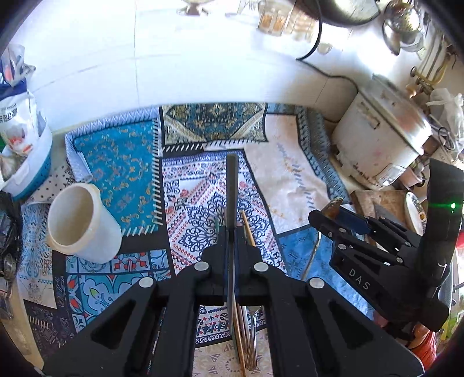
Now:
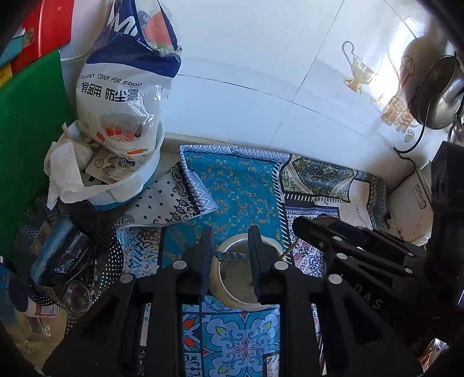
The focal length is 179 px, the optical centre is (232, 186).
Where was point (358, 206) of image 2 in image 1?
[283, 144]
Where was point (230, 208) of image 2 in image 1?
[105, 174]
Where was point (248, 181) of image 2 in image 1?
[126, 146]
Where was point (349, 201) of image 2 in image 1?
[265, 140]
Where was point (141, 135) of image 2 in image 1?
[25, 136]
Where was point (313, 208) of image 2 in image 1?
[201, 154]
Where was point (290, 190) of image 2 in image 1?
[173, 143]
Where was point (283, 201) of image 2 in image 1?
[160, 155]
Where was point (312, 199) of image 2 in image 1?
[202, 145]
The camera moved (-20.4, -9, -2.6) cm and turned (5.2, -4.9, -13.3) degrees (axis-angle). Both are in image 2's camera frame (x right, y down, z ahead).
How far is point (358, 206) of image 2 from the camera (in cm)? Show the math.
Same point in image 1: (283, 144)
Lens distortion: too large to triangulate
Depth by eye ~ 43.9 cm
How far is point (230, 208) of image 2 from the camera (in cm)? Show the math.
Same point in image 1: (105, 174)
Lens distortion: too large to triangulate
Depth by eye ~ 32.3 cm
